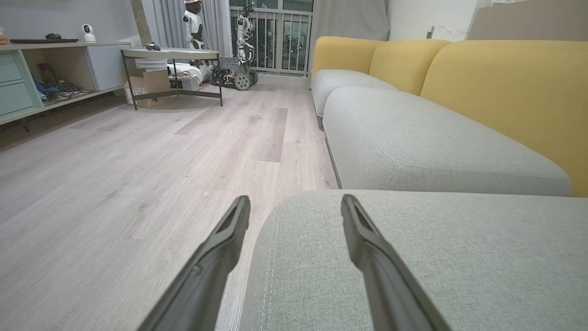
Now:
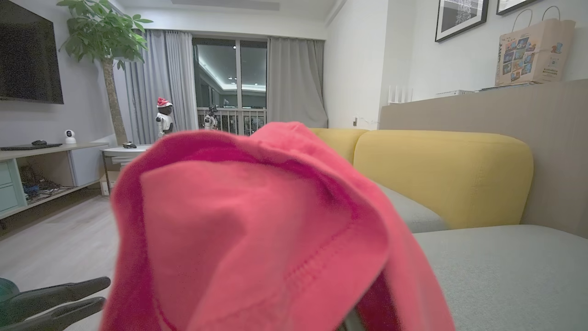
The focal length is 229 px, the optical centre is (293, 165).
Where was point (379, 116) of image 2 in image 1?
[472, 24]
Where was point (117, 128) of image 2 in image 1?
[140, 27]
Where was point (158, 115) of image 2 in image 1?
[186, 13]
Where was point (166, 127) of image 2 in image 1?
[195, 29]
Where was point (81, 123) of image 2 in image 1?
[100, 18]
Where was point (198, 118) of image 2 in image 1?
[231, 20]
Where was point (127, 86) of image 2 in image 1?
out of view
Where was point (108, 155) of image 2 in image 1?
[128, 55]
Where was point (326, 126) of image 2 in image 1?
[386, 38]
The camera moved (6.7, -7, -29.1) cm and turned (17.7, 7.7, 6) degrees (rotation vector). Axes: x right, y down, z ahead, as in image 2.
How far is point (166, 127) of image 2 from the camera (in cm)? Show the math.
In image 1: (195, 29)
Lens distortion: small
With the camera's turn undone = (195, 29) rotated by (-17.7, -7.7, -6) degrees = (161, 118)
Shift in y = 118 - 127 = -9 px, too small to triangulate
Depth ≈ 326.4 cm
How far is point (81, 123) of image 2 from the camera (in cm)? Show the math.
In image 1: (100, 18)
Lens distortion: too large to triangulate
Depth ≈ 234.1 cm
